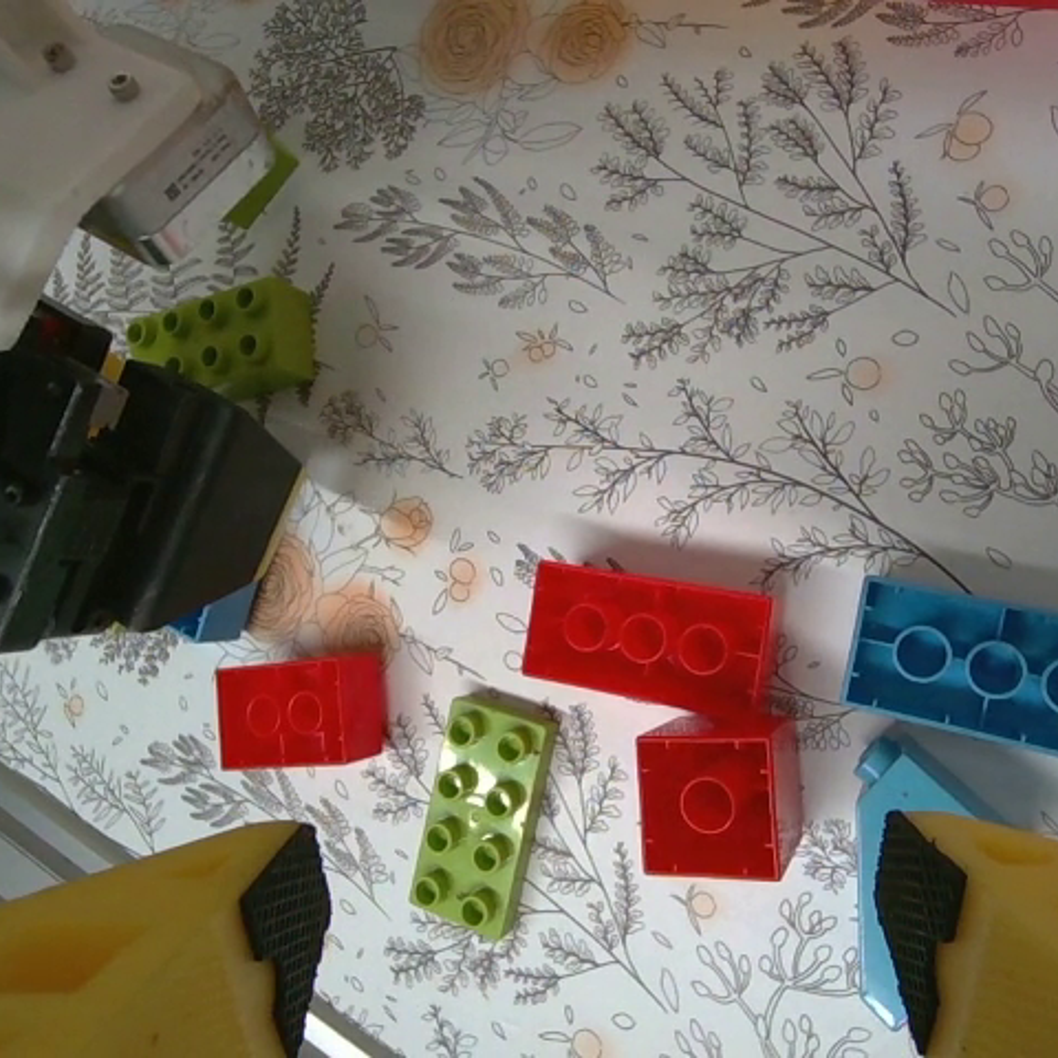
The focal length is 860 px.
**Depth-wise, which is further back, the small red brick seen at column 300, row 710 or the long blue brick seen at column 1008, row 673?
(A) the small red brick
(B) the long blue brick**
(A) the small red brick

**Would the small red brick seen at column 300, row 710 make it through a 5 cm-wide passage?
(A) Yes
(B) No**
(A) Yes

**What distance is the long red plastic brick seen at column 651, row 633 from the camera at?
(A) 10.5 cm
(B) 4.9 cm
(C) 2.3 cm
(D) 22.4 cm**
(D) 22.4 cm

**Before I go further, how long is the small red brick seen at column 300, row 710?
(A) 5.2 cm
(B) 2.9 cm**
(A) 5.2 cm

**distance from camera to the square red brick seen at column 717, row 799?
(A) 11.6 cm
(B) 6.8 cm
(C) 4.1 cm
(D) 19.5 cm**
(D) 19.5 cm

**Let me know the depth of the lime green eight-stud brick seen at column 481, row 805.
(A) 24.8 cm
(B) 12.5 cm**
(A) 24.8 cm

